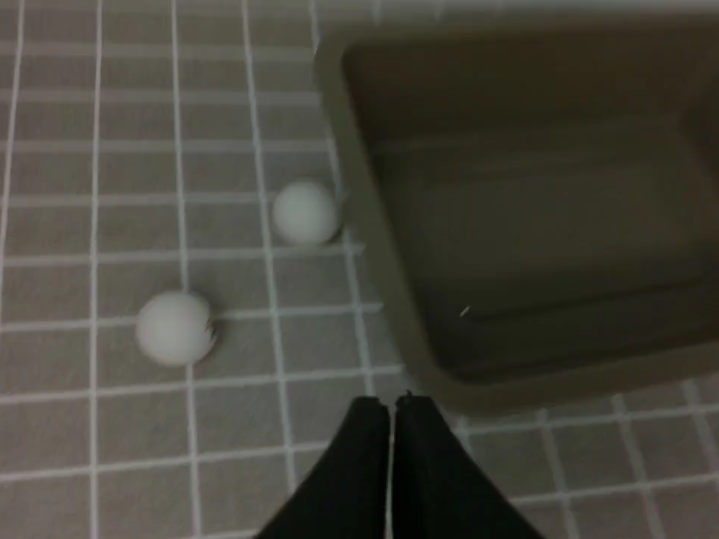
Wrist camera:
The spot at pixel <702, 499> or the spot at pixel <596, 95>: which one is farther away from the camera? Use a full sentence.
Between the spot at pixel <702, 499> and the spot at pixel <596, 95>, the more distant from the lens is the spot at pixel <596, 95>.
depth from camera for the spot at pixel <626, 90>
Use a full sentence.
Looking through the camera, the spot at pixel <626, 90> is about 44.8 centimetres away.
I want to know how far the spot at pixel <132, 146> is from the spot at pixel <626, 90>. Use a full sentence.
The estimated distance from the spot at pixel <626, 90> to the spot at pixel <132, 146> is 31.9 centimetres.
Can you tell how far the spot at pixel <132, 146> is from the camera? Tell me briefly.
The spot at pixel <132, 146> sits 41.1 centimetres from the camera.
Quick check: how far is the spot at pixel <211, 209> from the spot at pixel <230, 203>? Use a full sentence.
The 3D distance between the spot at pixel <211, 209> and the spot at pixel <230, 203> comes to 1.1 centimetres.
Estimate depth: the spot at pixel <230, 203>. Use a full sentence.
From the viewpoint of this photo, the spot at pixel <230, 203> is 40.5 centimetres away.
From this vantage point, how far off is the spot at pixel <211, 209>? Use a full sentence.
The range from the camera to the spot at pixel <211, 209> is 40.1 centimetres.
